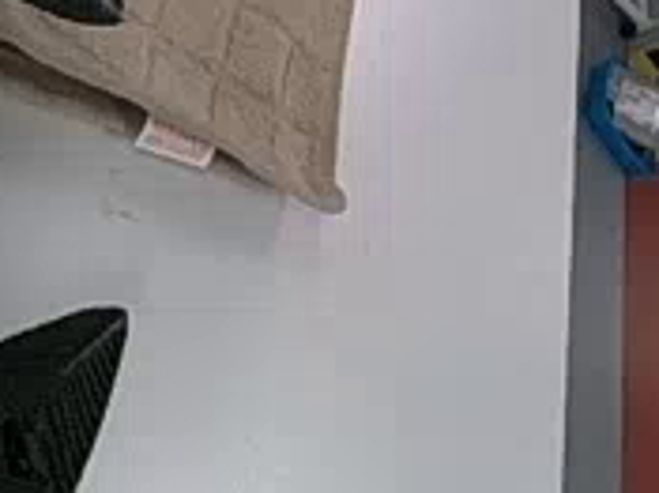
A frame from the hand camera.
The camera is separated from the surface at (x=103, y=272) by 270 mm.
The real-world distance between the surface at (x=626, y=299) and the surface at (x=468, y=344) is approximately 1997 mm.
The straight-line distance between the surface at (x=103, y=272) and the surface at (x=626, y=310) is 2160 mm.
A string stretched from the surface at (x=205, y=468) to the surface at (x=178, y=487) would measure 11 mm.
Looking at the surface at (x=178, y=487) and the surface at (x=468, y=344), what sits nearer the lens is the surface at (x=178, y=487).
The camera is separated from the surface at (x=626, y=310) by 2226 mm.
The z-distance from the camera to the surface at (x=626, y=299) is 2234 mm.
